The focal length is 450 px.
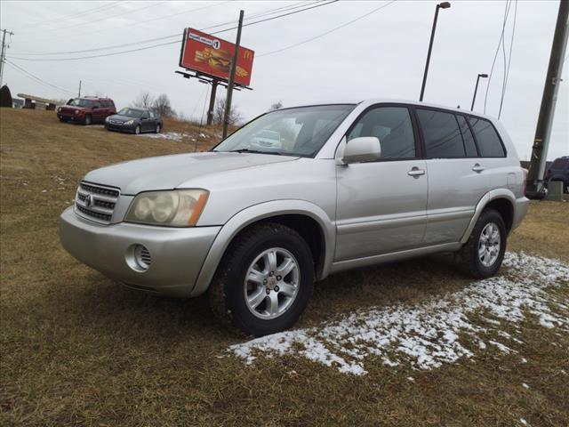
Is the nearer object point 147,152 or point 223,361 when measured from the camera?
point 223,361

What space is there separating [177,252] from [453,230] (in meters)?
2.70

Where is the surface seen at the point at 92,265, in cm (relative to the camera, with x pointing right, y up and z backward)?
(-120, -33, -280)

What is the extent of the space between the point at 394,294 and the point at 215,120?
1925 inches

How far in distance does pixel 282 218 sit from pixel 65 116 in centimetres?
2447

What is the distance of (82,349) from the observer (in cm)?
264

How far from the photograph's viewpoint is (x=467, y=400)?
233cm

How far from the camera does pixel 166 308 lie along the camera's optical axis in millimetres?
3283

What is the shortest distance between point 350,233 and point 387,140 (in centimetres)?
91

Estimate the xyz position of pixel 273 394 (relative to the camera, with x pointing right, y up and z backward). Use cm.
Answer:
(-6, -92, -227)

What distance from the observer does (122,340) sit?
278 cm

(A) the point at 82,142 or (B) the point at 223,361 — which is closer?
(B) the point at 223,361

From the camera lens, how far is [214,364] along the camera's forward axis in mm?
2510

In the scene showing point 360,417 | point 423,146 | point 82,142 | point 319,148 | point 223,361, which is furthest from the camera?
point 82,142

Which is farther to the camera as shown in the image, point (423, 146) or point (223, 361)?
point (423, 146)

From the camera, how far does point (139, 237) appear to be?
2.52 m

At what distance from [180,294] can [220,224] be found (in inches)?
19.0

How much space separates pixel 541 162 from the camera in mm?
12711

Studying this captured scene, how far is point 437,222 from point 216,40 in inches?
1401

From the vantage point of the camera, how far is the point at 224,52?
3662 cm

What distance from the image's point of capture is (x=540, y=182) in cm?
1298

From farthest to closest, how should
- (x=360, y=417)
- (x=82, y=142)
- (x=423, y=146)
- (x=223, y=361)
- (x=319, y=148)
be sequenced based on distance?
(x=82, y=142) → (x=423, y=146) → (x=319, y=148) → (x=223, y=361) → (x=360, y=417)

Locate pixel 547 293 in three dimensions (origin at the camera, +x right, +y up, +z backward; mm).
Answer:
(2553, -773, -4336)
